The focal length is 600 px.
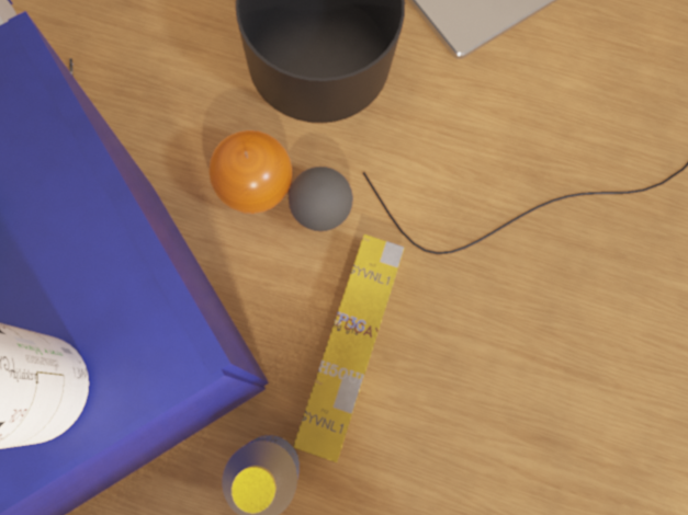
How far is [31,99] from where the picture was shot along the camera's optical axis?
1.106 ft

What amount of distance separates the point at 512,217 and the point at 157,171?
39.0 cm

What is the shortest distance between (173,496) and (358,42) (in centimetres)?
52.7

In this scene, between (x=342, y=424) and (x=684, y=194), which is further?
(x=684, y=194)

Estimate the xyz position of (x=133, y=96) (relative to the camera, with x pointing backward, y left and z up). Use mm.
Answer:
(-664, 237, 181)

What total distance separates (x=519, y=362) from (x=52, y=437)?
0.461m

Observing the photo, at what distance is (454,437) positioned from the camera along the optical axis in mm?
595

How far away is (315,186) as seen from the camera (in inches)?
22.84

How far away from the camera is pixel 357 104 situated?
64.9cm

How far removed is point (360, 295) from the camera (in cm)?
58.8

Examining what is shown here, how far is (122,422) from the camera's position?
0.298m

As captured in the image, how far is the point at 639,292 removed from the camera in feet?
2.105

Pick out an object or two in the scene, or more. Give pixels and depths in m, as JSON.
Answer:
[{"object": "bottle", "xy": [261, 478], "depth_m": 0.418}, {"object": "box", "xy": [349, 348], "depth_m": 0.575}, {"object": "ball", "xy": [320, 198], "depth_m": 0.579}]

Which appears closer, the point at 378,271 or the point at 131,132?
the point at 378,271

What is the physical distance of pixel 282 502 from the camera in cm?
45.1

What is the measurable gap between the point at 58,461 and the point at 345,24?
0.568 metres

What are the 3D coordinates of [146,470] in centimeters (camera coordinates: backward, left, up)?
(-57.1, 19.2, -20.7)
